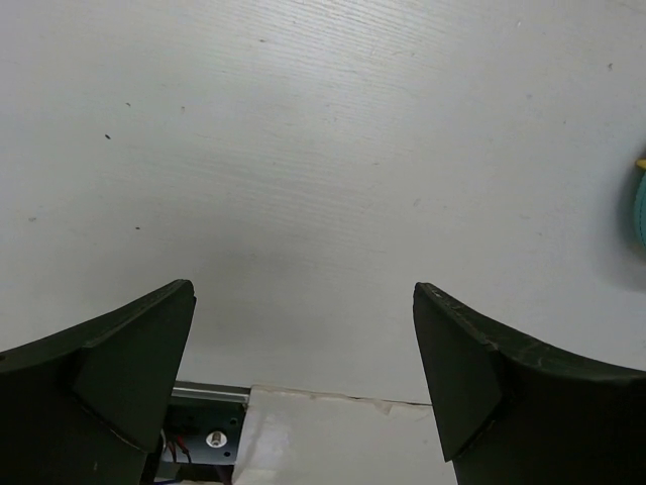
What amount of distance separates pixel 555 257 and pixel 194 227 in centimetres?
32.8

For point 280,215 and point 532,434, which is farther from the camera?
point 280,215

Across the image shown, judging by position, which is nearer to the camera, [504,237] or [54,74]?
[54,74]

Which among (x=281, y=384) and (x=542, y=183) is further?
(x=281, y=384)

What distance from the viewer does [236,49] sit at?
0.279 meters

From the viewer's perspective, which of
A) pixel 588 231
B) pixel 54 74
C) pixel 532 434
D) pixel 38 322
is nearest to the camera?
pixel 532 434

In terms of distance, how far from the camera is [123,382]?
9.8 cm

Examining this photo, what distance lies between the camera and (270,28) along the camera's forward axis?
0.910 ft

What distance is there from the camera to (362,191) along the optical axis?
1.067ft

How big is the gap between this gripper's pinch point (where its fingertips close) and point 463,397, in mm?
70

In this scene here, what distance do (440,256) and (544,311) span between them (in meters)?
0.133

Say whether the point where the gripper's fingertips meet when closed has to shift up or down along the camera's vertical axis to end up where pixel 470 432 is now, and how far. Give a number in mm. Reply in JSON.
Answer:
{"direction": "down", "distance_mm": 28}

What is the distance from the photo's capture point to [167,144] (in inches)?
11.60

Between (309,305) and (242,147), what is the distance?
0.147 metres

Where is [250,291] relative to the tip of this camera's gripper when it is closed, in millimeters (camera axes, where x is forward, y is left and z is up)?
(193, 50, -22)

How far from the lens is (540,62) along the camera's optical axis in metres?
0.308

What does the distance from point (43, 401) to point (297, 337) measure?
301 millimetres

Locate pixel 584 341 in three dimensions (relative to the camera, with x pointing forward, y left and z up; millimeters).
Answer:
(408, -281, -99)

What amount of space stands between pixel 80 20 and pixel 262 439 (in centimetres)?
38.3

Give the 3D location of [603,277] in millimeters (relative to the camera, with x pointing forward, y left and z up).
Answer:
(384, -282, -30)

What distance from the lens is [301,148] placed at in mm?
308

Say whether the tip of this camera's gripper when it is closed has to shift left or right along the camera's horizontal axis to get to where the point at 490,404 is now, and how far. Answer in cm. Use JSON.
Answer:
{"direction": "right", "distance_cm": 4.2}

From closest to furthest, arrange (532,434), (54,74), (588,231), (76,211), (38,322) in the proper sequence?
(532,434) < (54,74) < (76,211) < (38,322) < (588,231)

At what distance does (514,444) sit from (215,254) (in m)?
0.282

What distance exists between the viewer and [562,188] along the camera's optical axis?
1.138 ft

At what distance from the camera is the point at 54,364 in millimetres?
73

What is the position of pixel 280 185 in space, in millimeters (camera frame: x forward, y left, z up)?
(315, 28, 48)
